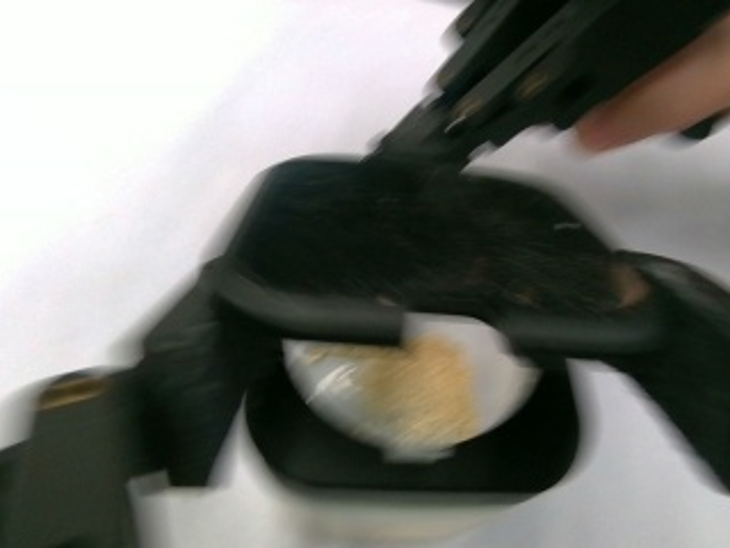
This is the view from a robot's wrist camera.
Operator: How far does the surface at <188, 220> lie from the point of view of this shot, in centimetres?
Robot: Roughly 22.9 cm
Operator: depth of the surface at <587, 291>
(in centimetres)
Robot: Roughly 7.8 cm
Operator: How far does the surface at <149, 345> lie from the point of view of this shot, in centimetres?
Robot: Roughly 7.4 cm
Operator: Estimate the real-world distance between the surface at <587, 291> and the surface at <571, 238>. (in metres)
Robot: Roughly 0.014 m
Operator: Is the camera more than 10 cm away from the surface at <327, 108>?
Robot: Yes
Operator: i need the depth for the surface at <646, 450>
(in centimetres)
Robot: Roughly 18.6 cm
